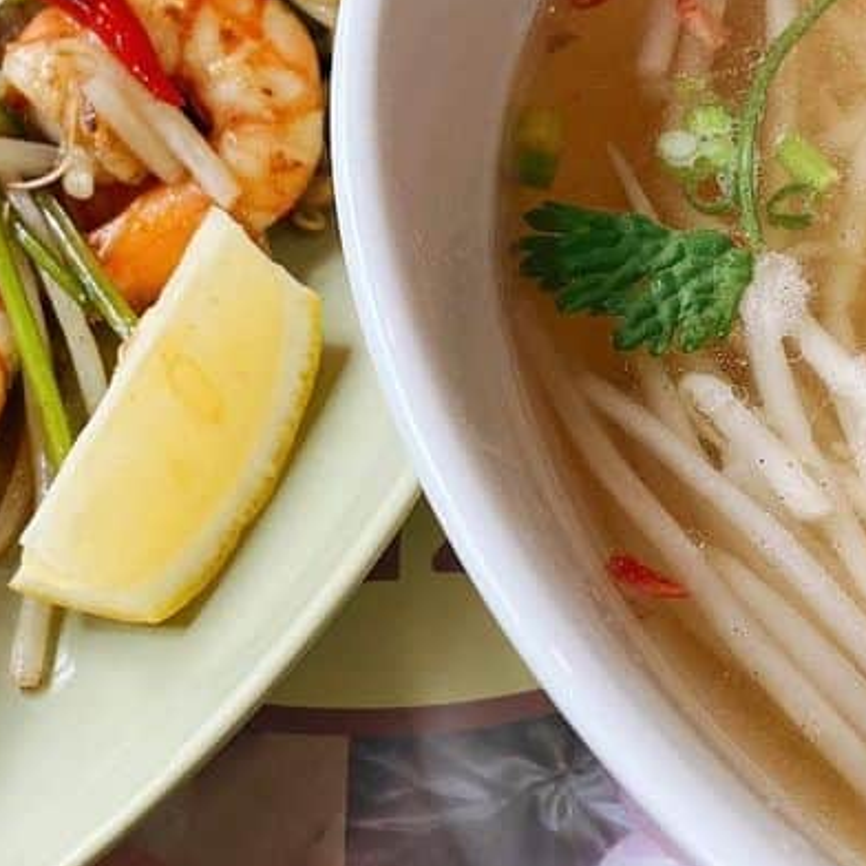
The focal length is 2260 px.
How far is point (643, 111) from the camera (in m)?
0.282
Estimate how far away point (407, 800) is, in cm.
28.5
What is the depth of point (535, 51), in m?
0.278
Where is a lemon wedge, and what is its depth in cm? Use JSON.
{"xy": [180, 436], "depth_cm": 31.8}
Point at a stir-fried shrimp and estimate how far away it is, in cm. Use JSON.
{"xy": [217, 85], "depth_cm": 37.3}
